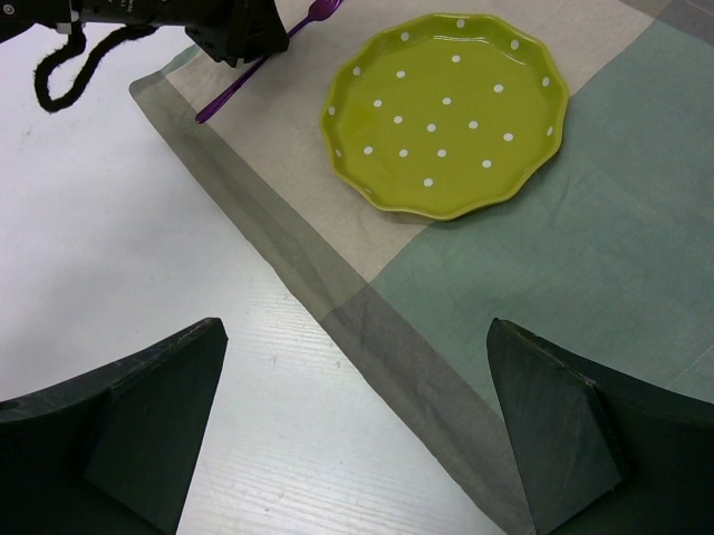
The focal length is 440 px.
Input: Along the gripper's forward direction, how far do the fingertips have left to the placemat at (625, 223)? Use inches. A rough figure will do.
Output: 6 inches
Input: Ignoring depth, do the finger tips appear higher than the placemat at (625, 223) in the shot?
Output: no
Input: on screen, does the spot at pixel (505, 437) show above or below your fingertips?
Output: below
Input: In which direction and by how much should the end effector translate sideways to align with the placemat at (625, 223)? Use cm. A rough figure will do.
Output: 19 centimetres to the right
